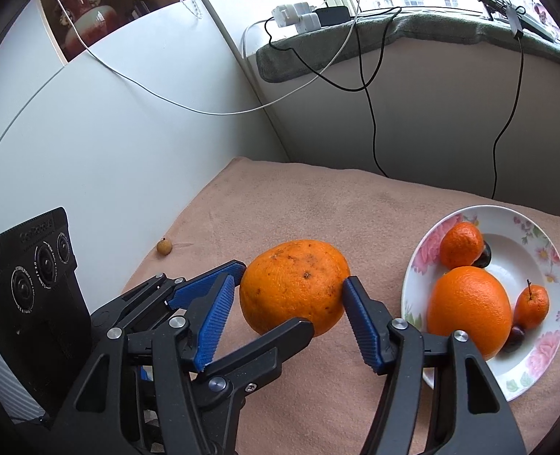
Prompt: Of the spot at pixel (232, 197) and the big orange at (295, 282), which lies nearer to the camera? Answer in JSON.
Response: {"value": "big orange at (295, 282)"}

Prompt: Depth of the spot at pixel (125, 216) from the viewer, in cm? Answer in JSON.
Response: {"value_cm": 33.1}

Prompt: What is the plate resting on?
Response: A brownish tabletop

Prompt: What's the depth of the spot at pixel (331, 160) in this frame, in cm? Answer in JSON.
Response: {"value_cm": 50.1}

Prompt: Is the spot at pixel (280, 337) at less than 4.1 cm from the camera? Answer in JSON.
Response: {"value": false}

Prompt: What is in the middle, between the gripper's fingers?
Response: It is a large, round orange fruit.

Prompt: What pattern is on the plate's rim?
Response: Floral

